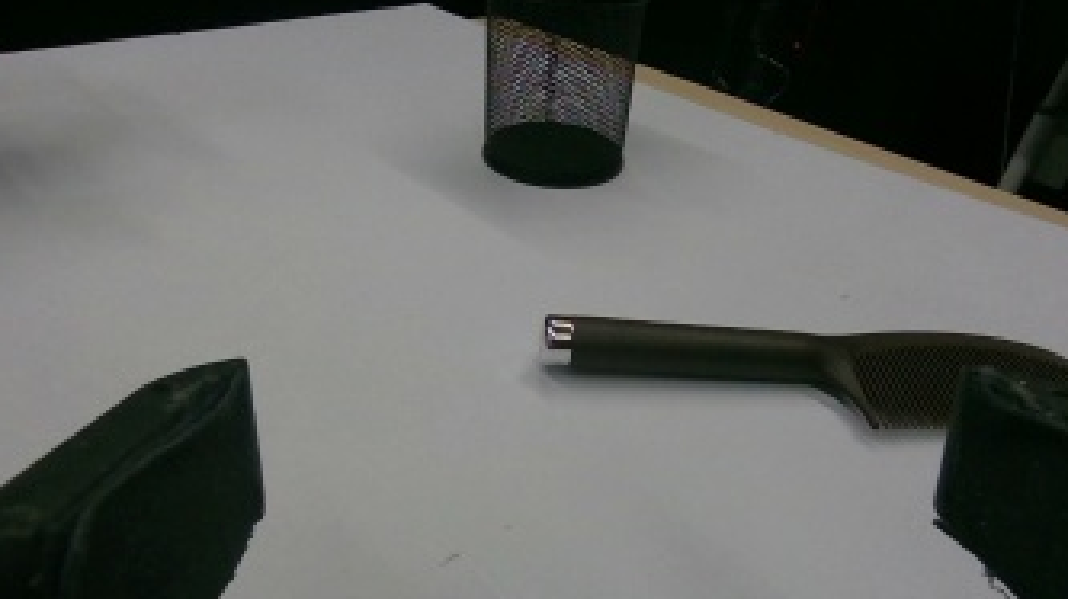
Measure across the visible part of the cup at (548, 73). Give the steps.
Real span ≈ 7.7 cm
Opposite edges: (485, 73), (633, 73)
Span in the image = 633 − 485 = 148 px
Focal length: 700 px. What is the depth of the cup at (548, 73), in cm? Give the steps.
Depth = focal length × real span ÷ span in the image = 700 × 7.7 ÷ 148 = 36.4 cm
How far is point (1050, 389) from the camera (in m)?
0.080
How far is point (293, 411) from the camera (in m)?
0.235
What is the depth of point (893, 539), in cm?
21.0
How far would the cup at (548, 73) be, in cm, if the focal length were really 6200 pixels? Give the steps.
Depth = focal length × real span ÷ span in the image = 6200 × 7.7 ÷ 148 = 322.6 cm
